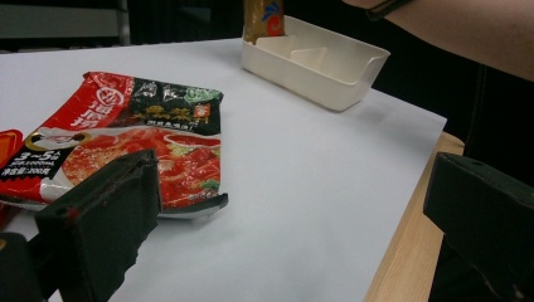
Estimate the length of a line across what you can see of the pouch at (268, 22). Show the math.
Actual size ~ 7.4 cm
Opposite edges: (244, 22), (284, 22)
Size in pixels = 284 - 244 = 40 px
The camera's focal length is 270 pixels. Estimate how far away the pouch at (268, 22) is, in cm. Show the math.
Distance = focal length * actual size / size in pixels = 270 * 7.4 / 40 = 50.0 cm
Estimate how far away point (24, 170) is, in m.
0.164
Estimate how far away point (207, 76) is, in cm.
44.3
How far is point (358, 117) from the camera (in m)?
0.440
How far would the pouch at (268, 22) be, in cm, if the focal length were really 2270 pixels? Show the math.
Distance = focal length * actual size / size in pixels = 2270 * 7.4 / 40 = 419.9 cm
